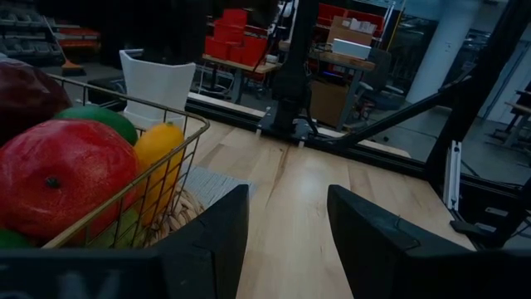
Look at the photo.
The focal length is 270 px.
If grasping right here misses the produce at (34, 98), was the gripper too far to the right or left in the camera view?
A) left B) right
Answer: B
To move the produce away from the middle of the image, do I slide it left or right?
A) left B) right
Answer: A
